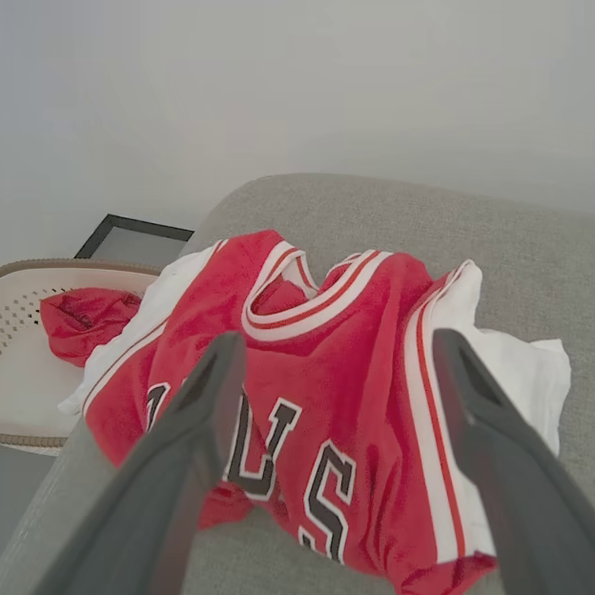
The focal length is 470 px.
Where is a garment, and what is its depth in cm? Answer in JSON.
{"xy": [341, 459], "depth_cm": 20.5}
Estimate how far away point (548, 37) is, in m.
0.391
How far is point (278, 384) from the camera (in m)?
0.221
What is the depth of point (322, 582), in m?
0.221
